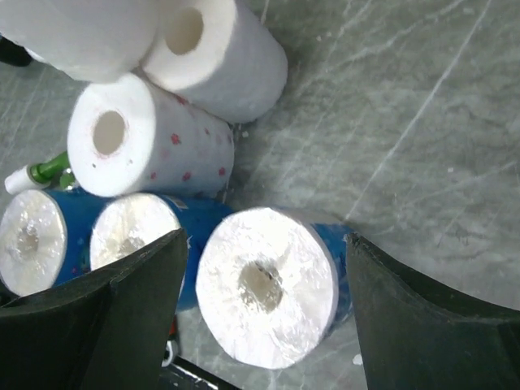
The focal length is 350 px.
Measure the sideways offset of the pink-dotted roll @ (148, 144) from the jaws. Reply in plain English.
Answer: For the pink-dotted roll @ (148, 144): 9.8 cm left.
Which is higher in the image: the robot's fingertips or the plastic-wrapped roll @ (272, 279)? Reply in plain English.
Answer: The robot's fingertips are higher in the image.
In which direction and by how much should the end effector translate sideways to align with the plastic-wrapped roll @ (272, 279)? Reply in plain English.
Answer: 0.2 cm right, more or less.
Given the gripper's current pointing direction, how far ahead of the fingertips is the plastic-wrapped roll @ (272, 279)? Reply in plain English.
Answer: The plastic-wrapped roll @ (272, 279) is 2.8 cm ahead.
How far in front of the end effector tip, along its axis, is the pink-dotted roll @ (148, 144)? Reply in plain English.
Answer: Something like 12.8 cm.
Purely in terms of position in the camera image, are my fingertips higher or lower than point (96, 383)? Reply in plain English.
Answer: In the camera image, the fingertips appear higher than point (96, 383).
